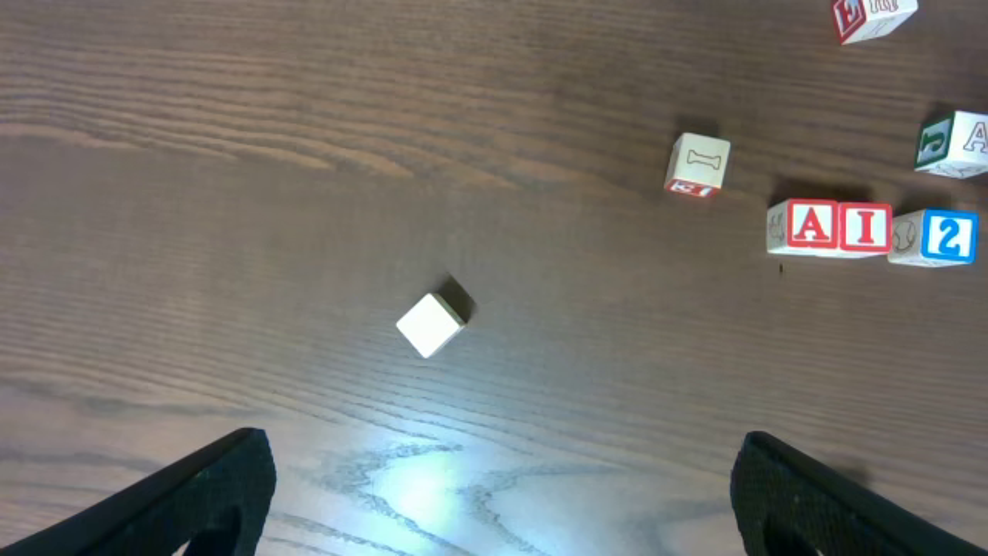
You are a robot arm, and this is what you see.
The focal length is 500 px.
**The plain wood block @ (429, 323) — depth? Report lengths in millimetres.**
319 mm

**To pick up the plain wood block @ (429, 323), how wide is it across? Report lengths in millimetres.**
33 mm

